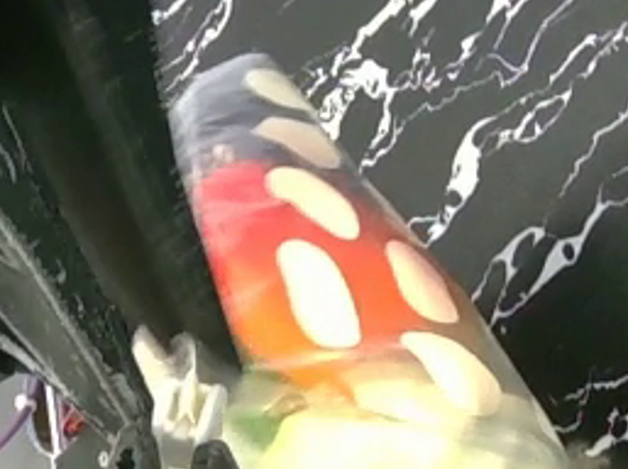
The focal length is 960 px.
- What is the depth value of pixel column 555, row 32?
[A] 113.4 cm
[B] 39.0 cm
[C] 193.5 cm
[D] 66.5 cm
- B
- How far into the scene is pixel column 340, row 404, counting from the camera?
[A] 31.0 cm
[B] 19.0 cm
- B
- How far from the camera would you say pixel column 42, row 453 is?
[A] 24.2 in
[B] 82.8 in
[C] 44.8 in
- A
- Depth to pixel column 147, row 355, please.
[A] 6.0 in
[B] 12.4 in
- A
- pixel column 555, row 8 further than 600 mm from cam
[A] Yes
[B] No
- B
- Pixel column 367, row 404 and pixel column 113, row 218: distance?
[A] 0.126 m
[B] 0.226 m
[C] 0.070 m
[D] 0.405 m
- C
